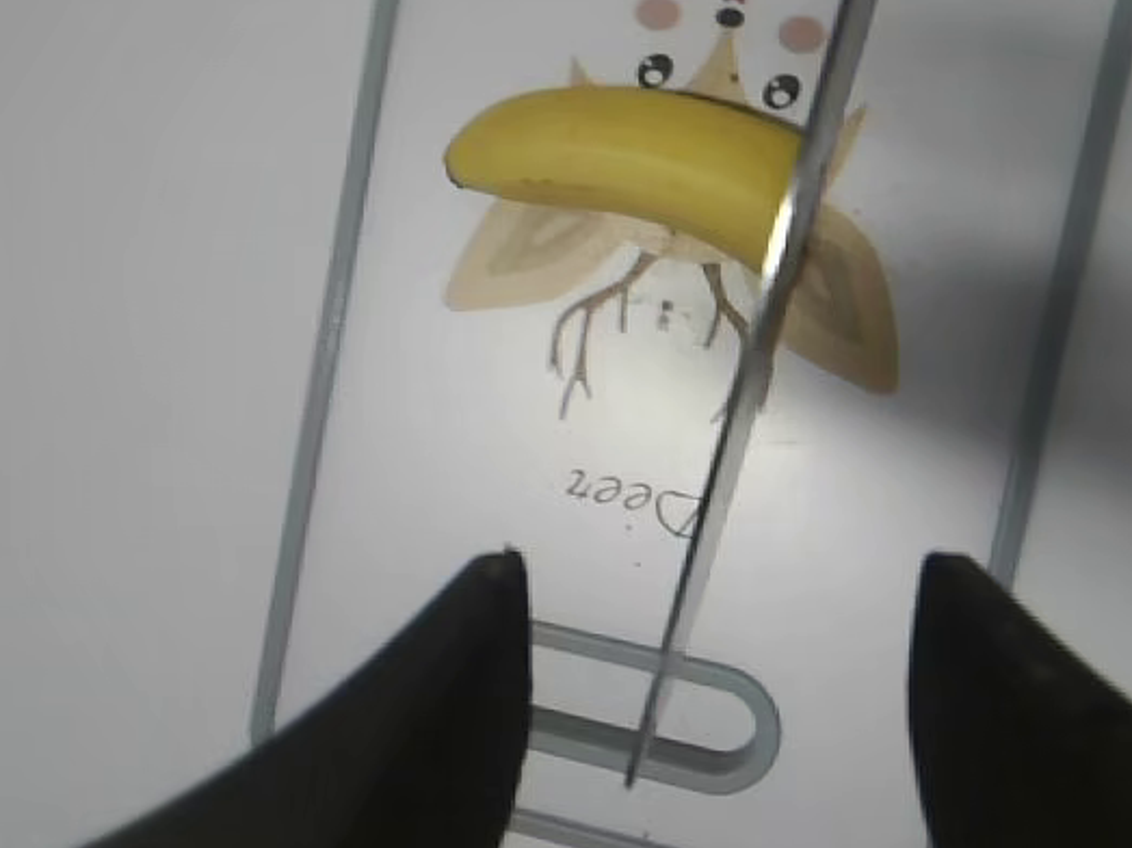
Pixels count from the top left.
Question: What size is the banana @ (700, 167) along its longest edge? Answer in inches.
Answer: about 3.4in

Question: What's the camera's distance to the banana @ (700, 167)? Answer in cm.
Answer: about 28.1cm

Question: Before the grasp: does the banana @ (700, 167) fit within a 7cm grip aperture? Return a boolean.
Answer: true

